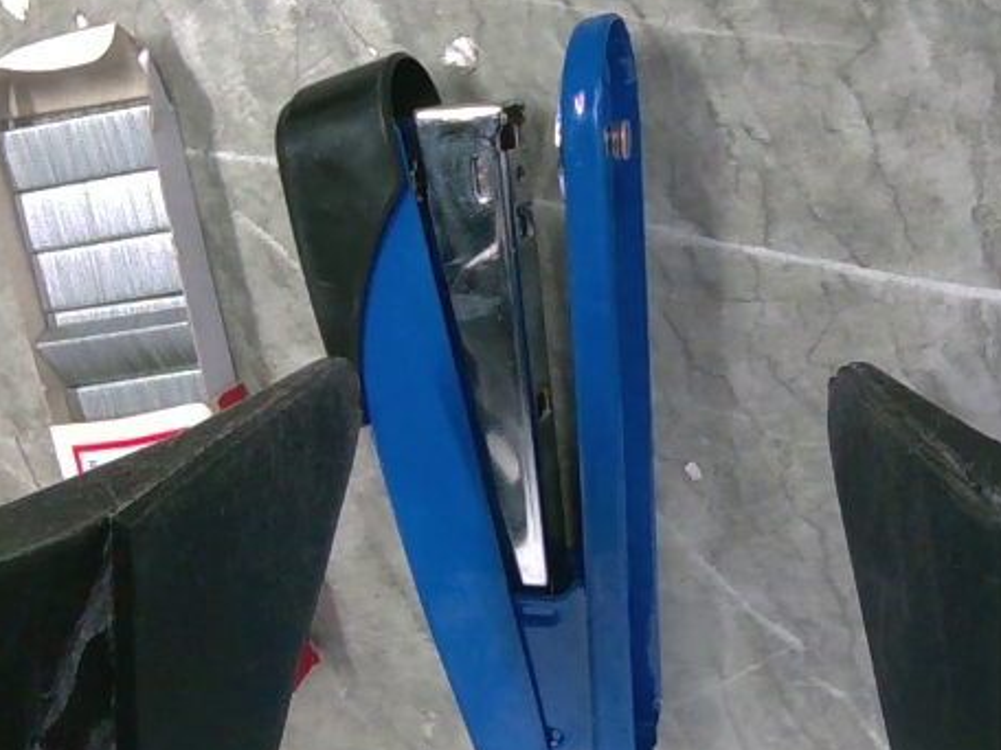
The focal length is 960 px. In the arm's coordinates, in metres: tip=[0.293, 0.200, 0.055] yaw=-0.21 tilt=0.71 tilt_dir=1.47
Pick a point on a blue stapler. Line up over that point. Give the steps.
Blue stapler: at (523, 505)
Where the gripper would land: (601, 362)
Offset right in the picture ≈ -0.017 m
Offset up in the picture ≈ -0.032 m
Picture right, in the arm's axes = (cos(yaw), sin(yaw)) = (cos(-0.21), sin(-0.21)) = (0.978, -0.208)
Picture up, in the arm's axes = (-sin(yaw), cos(yaw)) = (0.208, 0.978)
Move = offset right × picture right + offset up × picture up = -0.017 × (0.978, -0.208) + (-0.032) × (0.208, 0.978) = (-0.023, -0.028) m
Goal = tip + move = (0.293, 0.200) + (-0.023, -0.028) = (0.270, 0.172) m
Distance to move = √((-0.023)² + (-0.028)²) = 0.036 m
Already lined up (within 0.02 m)? 0.036 ≥ 0.02, so no
